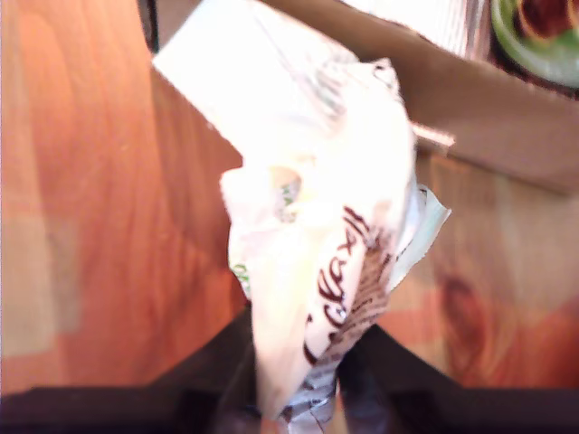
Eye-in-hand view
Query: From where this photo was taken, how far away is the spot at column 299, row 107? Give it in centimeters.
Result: 9.4 centimetres
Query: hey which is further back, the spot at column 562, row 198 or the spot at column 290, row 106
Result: The spot at column 562, row 198
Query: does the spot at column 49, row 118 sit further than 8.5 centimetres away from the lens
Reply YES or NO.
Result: YES
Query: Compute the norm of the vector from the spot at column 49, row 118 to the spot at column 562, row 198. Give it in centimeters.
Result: 21.5 centimetres
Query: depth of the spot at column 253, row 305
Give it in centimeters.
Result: 9.0 centimetres
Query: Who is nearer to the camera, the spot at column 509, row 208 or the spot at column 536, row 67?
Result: The spot at column 536, row 67
